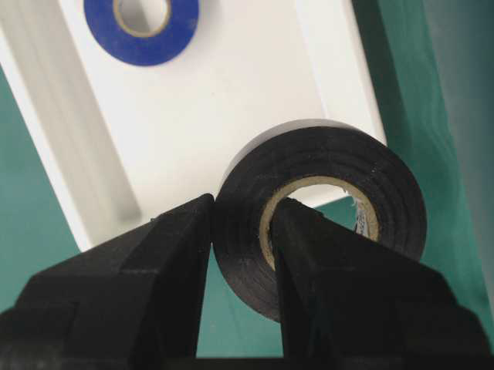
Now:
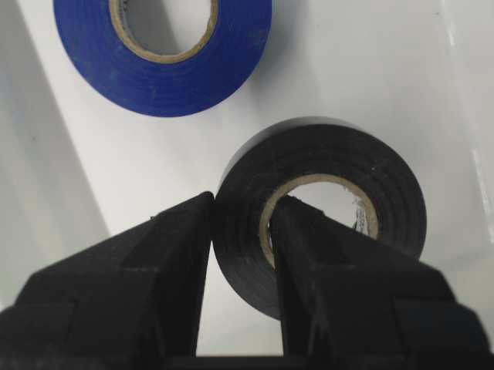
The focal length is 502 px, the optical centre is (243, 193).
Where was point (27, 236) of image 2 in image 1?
[67, 134]
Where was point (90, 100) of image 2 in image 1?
[100, 59]
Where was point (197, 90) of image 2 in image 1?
[161, 52]
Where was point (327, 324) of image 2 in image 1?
on the gripper
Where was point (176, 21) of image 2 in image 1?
[148, 15]
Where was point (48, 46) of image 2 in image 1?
[76, 28]
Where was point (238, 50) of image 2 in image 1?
[182, 30]
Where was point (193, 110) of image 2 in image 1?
[158, 63]
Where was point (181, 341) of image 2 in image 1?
on the gripper
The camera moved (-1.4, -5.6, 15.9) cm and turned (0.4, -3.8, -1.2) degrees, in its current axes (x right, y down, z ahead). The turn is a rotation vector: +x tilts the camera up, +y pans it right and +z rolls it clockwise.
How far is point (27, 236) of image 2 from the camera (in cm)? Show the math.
Match in image 1: (67, 134)
Lens distortion: small
Without the rotation = (67, 134) rotated by (-0.4, 3.8, 1.2) degrees = (105, 135)
Parallax in y = 135 - 236 = -101 px
Pixels from centre = 135 - 193 = -58 px
Depth = (focal length * move down - pixels from centre * move ahead) / parallax = (502 * (-5.6) - (-58) * 15.9) / (-101) = (-2811.2 - (-922.2)) / (-101) = -1889 / (-101) = 18.7 cm
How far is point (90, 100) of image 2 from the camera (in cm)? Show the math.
Match in image 1: (100, 59)
Lens distortion: small
Without the rotation = (100, 59) rotated by (-0.4, 3.8, 1.2) degrees = (138, 62)
Parallax in x = 138 - 90 = 48 px
Pixels from centre = 138 - 243 = -105 px
Depth = (focal length * move right - pixels from centre * move ahead) / parallax = (502 * (-1.4) - (-105) * 15.9) / 48 = (-702.8 - (-1669.5)) / 48 = 966.7 / 48 = 20.1 cm
